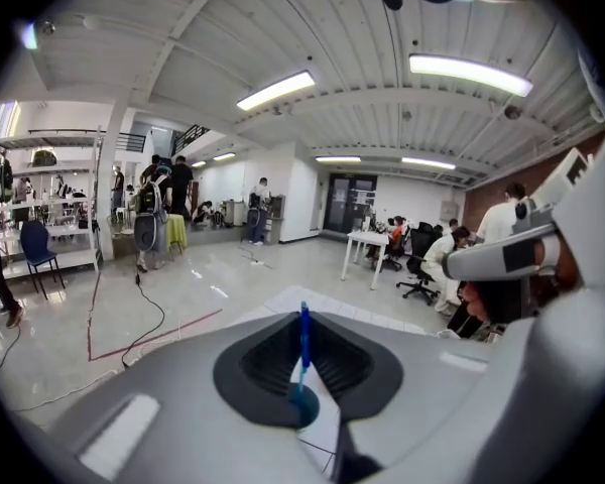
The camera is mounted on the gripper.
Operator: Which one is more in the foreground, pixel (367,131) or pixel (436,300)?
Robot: Pixel (436,300) is closest.
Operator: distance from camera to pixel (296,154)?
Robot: Roughly 3.73 meters from the viewpoint.
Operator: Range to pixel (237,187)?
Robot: The camera is 4.57 meters from pixel (237,187).
